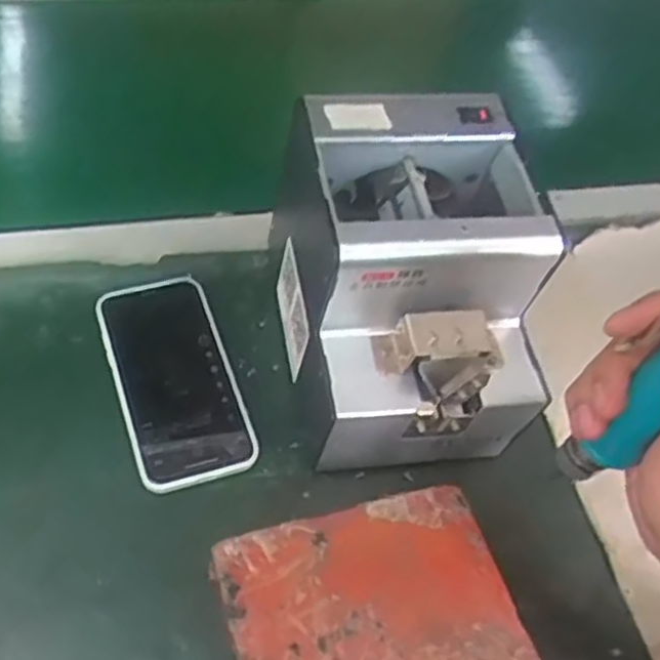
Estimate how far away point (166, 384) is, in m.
0.475
